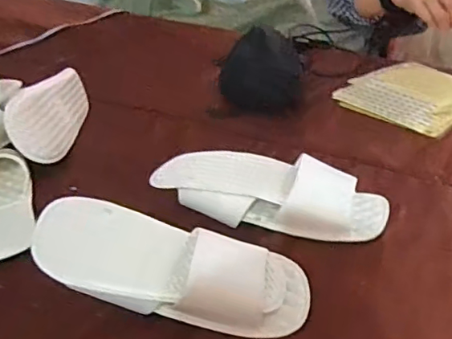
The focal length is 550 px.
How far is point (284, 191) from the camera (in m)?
0.614
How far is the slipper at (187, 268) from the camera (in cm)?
51.8
